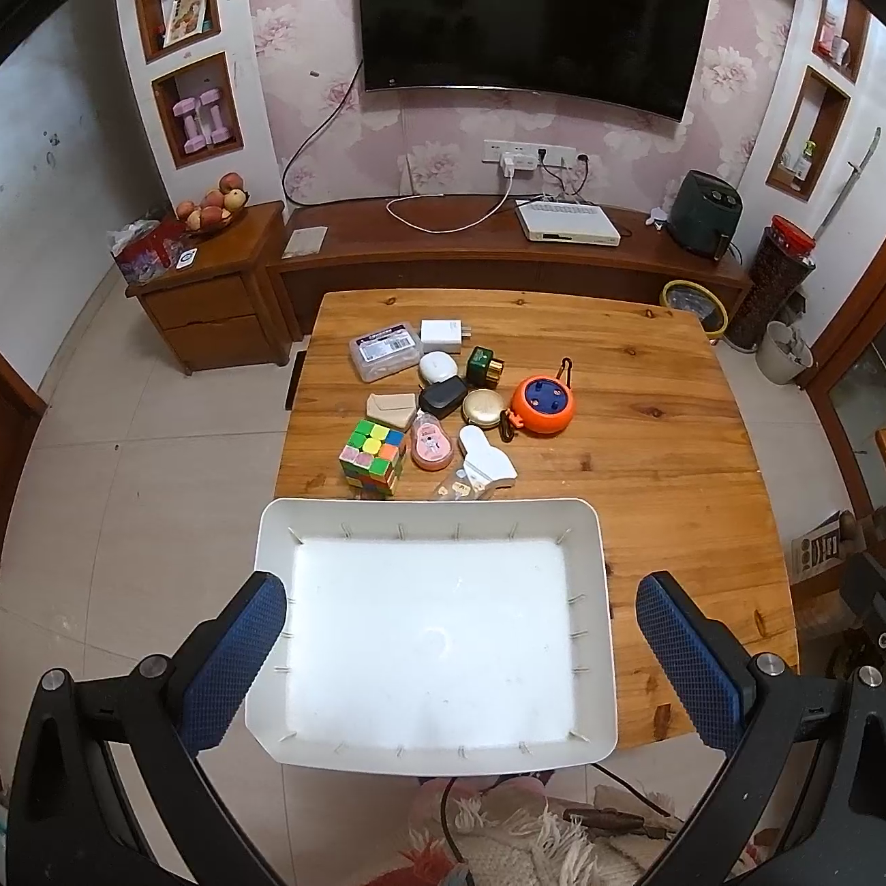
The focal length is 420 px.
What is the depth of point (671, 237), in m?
1.28
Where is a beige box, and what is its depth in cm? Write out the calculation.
Pixel: (391, 408)
Opposite edges: (365, 412), (416, 412)
Size in the image = 416 − 365 = 51 px
Real size ≈ 6.1 cm
Distance = focal length × real size ÷ size in the image = 420 × 6.1 ÷ 51 = 50.2 cm
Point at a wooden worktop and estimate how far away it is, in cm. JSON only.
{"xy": [660, 436], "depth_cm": 51.1}
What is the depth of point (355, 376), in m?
0.54
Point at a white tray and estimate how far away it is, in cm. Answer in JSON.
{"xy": [596, 613], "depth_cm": 34.5}
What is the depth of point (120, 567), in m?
1.00
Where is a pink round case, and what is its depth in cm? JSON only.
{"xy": [431, 444], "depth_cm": 47.4}
